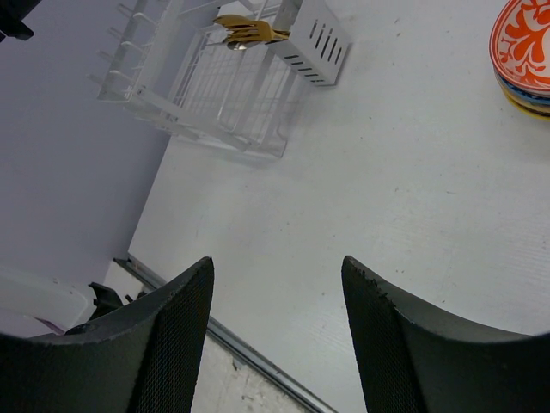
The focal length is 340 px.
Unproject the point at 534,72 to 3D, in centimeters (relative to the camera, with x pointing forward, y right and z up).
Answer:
(27.4, 20.7, 11.4)

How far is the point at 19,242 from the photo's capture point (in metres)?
0.714

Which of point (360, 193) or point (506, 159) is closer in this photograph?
point (506, 159)

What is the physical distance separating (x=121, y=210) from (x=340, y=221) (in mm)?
627

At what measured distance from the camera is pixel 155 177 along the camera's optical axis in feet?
2.929

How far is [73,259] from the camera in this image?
0.794 meters

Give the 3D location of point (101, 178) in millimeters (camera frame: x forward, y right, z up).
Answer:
(803, -431, 80)

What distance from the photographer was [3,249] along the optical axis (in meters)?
0.697

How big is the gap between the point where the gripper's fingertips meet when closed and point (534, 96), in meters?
0.241

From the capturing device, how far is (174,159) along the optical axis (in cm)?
81.8

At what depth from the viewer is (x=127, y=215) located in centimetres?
86.2

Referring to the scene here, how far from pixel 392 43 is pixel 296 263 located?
341 mm

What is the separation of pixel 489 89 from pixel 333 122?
0.207 metres

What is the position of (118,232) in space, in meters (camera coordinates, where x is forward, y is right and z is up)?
(0.854, -0.416, -0.053)

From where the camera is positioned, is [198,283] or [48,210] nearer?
[198,283]

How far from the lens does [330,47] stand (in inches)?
19.51

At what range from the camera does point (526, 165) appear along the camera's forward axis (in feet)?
1.065

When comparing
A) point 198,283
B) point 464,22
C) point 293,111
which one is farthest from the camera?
point 293,111

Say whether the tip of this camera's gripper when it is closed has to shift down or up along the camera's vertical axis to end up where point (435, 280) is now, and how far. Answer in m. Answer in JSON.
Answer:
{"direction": "down", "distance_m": 0.054}

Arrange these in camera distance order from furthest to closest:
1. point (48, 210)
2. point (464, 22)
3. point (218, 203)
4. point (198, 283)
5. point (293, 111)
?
point (48, 210) > point (218, 203) > point (293, 111) > point (464, 22) > point (198, 283)

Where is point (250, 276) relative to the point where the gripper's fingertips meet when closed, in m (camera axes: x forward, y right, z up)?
(0.382, -0.048, -0.084)

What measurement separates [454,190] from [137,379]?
369 mm

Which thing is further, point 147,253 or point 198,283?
point 147,253

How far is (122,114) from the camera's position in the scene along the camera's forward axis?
809 mm

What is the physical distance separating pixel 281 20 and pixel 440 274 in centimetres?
39.6

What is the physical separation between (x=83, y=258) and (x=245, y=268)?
1.627 ft

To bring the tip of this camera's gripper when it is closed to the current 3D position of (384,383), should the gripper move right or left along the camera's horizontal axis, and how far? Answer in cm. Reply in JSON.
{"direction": "right", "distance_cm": 2.8}
